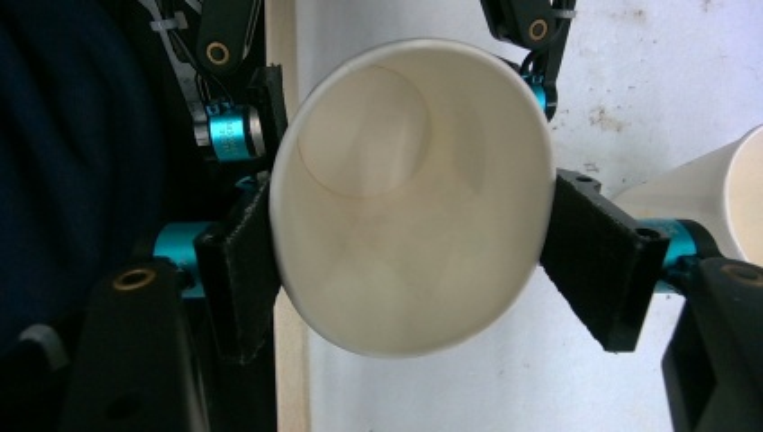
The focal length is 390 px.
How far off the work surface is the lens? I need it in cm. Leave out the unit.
20.3
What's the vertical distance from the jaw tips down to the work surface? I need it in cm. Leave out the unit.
9.2
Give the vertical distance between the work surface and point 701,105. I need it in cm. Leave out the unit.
0.0
